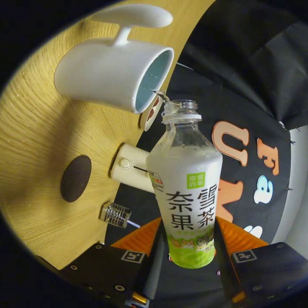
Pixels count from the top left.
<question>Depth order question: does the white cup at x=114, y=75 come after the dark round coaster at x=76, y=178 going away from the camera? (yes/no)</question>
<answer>No.</answer>
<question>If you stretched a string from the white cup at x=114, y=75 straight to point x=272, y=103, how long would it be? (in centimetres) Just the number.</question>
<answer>139.3</answer>
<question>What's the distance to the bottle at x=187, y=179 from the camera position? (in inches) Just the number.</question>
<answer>3.2</answer>
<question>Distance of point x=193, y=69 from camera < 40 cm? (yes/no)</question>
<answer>No.</answer>
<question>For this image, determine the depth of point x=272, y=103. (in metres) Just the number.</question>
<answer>0.848</answer>
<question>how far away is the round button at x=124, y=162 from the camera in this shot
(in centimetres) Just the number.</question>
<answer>36.1</answer>
